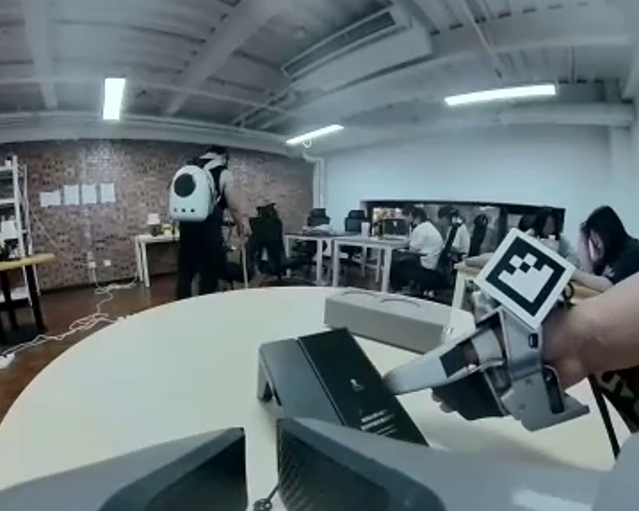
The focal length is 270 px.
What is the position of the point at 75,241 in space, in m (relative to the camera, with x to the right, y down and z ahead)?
(-3.567, -0.318, 2.986)

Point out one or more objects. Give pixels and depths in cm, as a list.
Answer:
- black telephone (337, 378): 26.2 cm
- pale round table (129, 387): 29.4 cm

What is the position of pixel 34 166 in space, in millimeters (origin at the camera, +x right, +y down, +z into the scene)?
(-3907, -1452, 2448)

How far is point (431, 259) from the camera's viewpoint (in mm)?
2849

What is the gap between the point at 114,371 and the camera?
0.321 m

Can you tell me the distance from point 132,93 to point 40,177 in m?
1.828

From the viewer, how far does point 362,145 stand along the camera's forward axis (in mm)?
5137

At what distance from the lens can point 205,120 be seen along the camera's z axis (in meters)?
4.237

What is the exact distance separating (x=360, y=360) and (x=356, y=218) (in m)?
5.073

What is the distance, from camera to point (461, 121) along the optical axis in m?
3.751

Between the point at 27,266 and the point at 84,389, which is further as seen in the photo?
the point at 27,266

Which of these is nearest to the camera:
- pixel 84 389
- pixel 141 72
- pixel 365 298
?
pixel 84 389

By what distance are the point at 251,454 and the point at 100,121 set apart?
4.793m

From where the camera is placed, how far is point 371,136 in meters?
4.764

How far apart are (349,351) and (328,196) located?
587.5 cm

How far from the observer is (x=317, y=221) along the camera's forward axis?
500.9 centimetres

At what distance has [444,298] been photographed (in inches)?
132.52

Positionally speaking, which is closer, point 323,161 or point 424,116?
point 424,116
